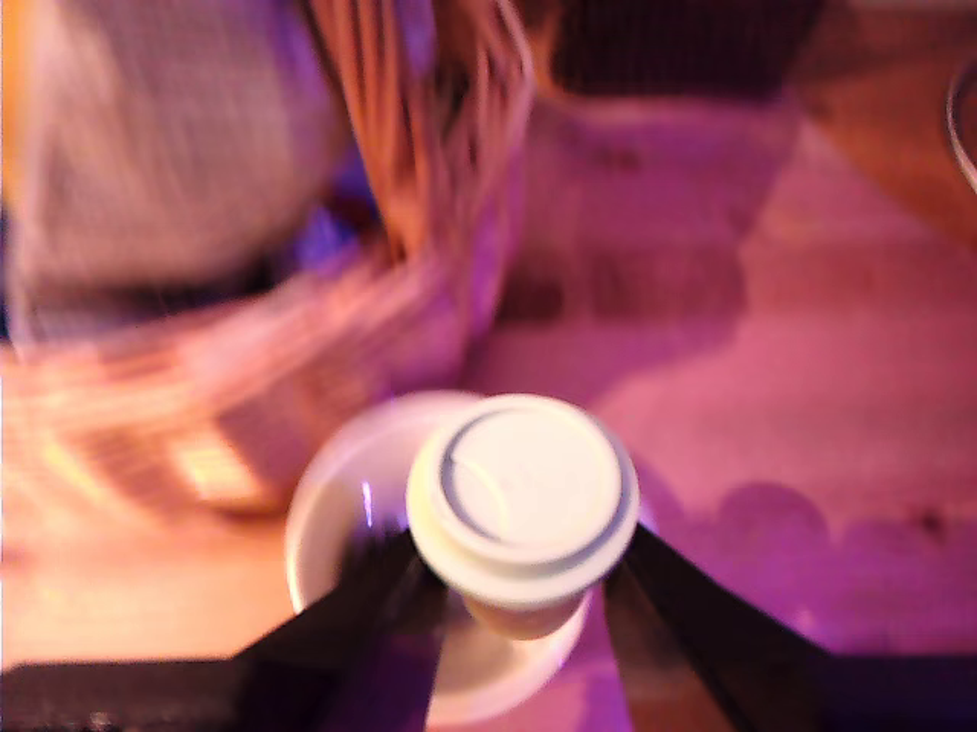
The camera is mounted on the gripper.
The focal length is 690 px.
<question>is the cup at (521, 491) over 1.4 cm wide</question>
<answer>Yes.</answer>
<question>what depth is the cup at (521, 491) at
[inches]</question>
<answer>3.7 in.</answer>
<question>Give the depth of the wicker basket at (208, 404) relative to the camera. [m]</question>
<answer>0.166 m.</answer>
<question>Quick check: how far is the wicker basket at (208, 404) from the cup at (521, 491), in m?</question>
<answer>0.101 m.</answer>
